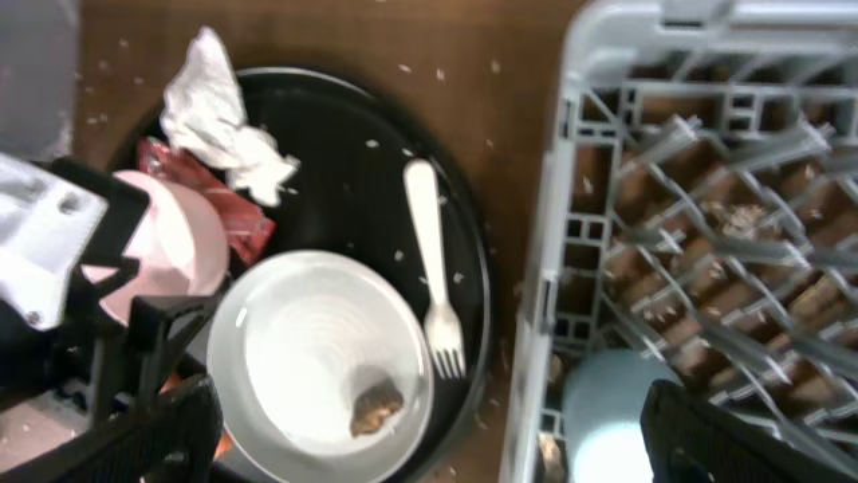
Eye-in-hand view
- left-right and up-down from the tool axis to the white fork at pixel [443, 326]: 1 cm to the right and 11 cm down.
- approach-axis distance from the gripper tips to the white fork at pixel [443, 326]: 19 cm.
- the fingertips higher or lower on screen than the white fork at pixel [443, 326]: Lower.
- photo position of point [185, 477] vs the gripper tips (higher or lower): Lower.
